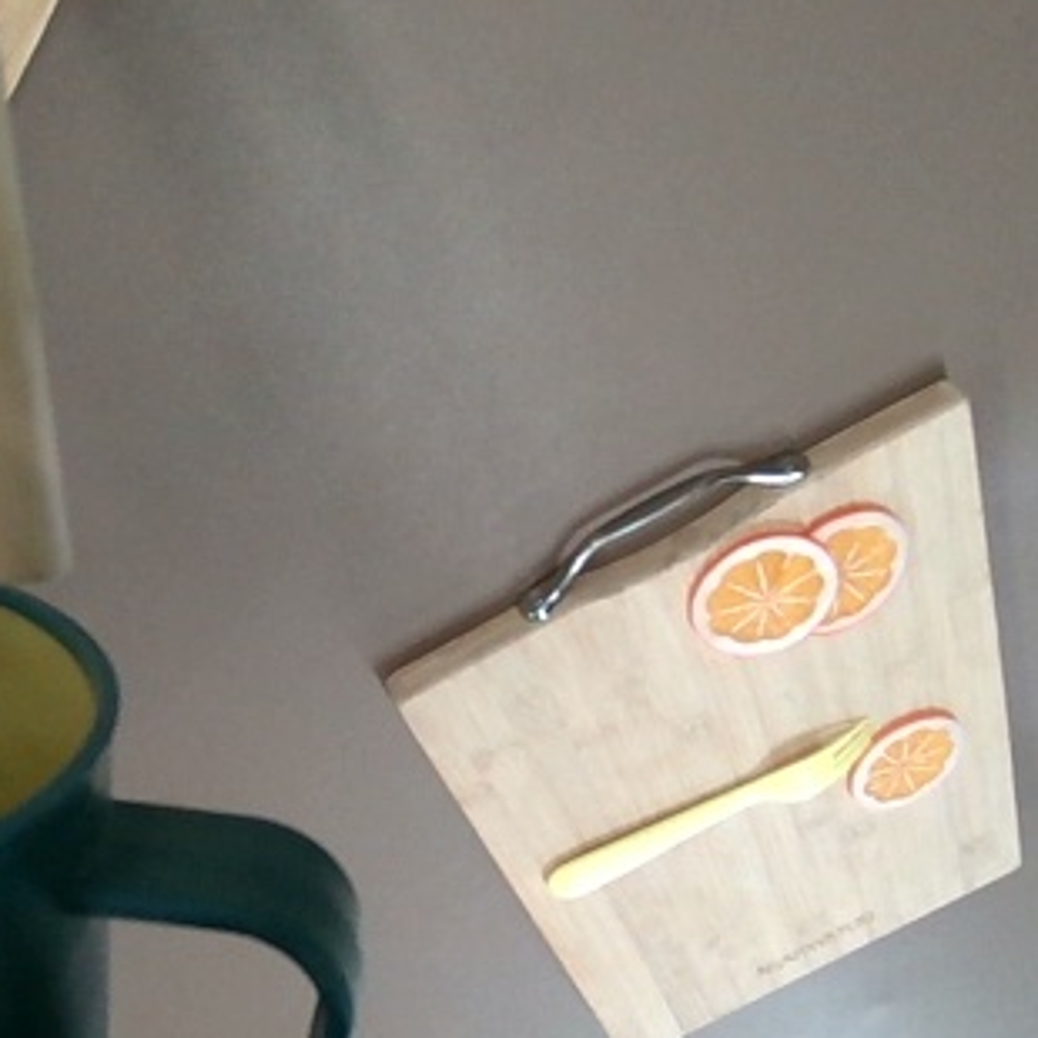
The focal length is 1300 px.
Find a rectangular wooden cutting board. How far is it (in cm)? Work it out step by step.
Pixel: (577, 724)
Endpoints: (506, 875), (994, 615)
Span in the image = sqrt((994 - 506)**2 + (875 - 615)**2) = 553 px
Real span ~ 23.7 cm
Distance from the camera = focal length * real span / span in the image = 1300 * 23.7 / 553 = 55.7 cm
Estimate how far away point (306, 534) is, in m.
0.449
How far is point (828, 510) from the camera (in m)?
0.486
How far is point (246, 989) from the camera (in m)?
0.606
